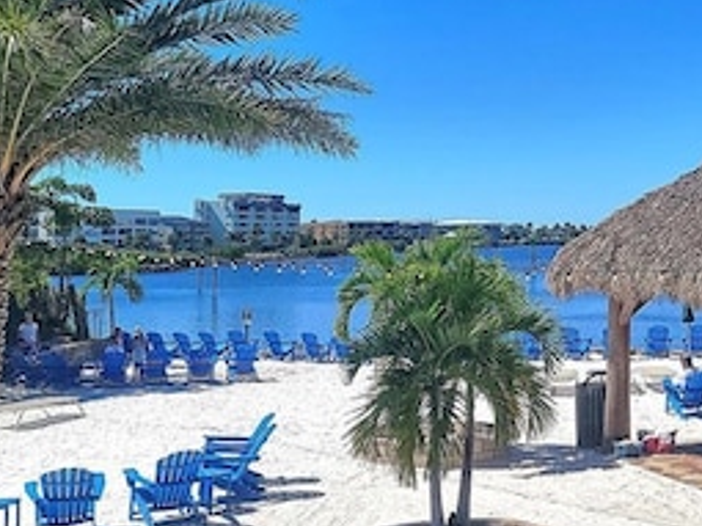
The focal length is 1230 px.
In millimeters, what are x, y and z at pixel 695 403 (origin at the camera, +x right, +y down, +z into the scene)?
(5014, 2069, 17547)

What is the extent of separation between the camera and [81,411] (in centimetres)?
2046

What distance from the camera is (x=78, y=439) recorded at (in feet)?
58.8

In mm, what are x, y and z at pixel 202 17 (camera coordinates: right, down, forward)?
(-1091, -1828, 9307)

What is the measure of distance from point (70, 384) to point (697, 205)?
15273 millimetres

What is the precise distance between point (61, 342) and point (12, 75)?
2217cm

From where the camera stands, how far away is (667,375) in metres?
22.7

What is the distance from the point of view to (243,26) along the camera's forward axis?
9.40 meters

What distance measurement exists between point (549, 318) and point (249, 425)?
10.6 meters

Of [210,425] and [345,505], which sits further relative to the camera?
[210,425]

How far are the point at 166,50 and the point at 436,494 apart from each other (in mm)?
3827

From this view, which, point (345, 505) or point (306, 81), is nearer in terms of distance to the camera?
point (306, 81)

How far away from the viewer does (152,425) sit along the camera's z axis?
62.7ft

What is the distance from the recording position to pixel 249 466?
541 inches

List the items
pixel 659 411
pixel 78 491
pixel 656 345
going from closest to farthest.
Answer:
pixel 78 491 < pixel 659 411 < pixel 656 345

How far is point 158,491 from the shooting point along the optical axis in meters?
11.9

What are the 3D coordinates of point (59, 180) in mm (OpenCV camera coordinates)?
(-6918, -2019, 30797)

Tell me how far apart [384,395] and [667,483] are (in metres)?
5.35

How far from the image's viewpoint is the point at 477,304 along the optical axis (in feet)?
28.4

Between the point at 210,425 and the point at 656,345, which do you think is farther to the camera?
the point at 656,345

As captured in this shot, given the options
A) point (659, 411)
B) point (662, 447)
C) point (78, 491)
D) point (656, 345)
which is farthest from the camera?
point (656, 345)

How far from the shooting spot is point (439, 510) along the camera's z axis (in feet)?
29.5

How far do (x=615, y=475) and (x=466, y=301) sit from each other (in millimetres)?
5424
